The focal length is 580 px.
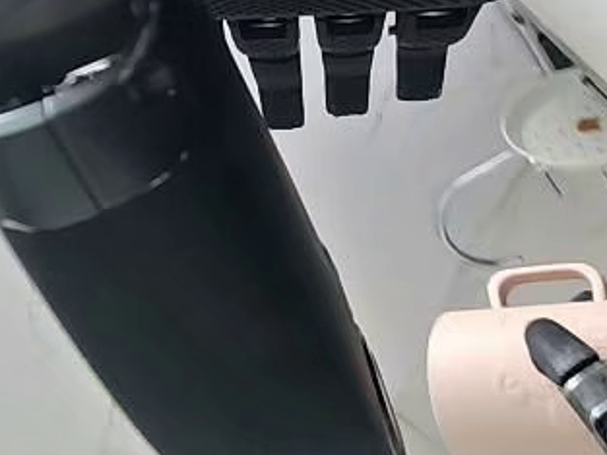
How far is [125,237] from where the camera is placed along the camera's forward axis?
6.0 centimetres

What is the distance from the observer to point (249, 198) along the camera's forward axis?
0.208ft

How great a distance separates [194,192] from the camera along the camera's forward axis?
0.060 metres

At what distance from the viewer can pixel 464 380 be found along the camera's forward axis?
29.3 cm

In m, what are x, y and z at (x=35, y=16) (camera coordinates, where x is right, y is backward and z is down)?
(-0.025, -0.052, -0.020)

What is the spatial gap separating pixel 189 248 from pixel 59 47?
24mm

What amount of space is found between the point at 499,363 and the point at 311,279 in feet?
0.793

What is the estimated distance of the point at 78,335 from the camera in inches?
2.58

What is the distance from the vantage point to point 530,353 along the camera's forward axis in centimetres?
28.2

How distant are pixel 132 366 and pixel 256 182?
0.083ft

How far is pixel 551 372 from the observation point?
0.272 m

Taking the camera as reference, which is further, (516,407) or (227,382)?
(516,407)

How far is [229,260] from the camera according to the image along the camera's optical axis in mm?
64

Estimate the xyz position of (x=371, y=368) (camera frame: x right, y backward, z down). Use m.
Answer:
(0.011, -0.103, 0.024)

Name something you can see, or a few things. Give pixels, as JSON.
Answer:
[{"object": "cup", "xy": [491, 388]}]

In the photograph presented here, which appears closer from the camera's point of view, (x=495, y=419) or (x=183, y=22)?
(x=183, y=22)

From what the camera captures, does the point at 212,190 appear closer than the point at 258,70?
Yes
